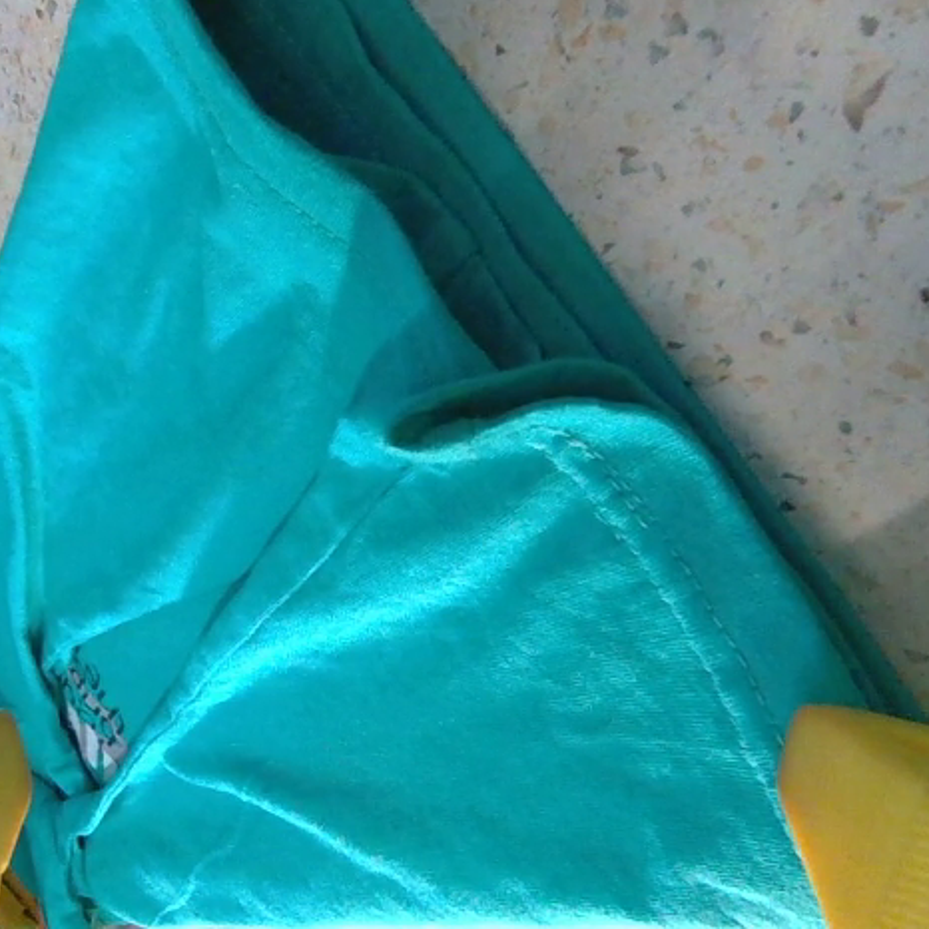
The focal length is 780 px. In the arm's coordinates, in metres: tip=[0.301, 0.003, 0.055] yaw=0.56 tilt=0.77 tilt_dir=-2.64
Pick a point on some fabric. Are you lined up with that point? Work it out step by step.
Fabric: at (383, 605)
Where the gripper would land, going straight down: (593, 598)
Error right in the picture ≈ -0.044 m
Error up in the picture ≈ -0.021 m
Picture right, in the arm's axes = (cos(yaw), sin(yaw)) = (cos(0.56), sin(0.56)) = (0.847, 0.531)
Picture up, in the arm's axes = (-sin(yaw), cos(yaw)) = (-0.531, 0.847)
Move = error right · picture right + error up · picture up = -0.044 · (0.847, 0.531) + (-0.021) · (-0.531, 0.847) = (-0.026, -0.041) m
Goal = tip + move = (0.301, 0.003) + (-0.026, -0.041) = (0.275, -0.038) m
Length of the move = √((-0.026)² + (-0.041)²) = 0.049 m
Lined up (within 0.02 m)? 0.049 ≥ 0.02, so no
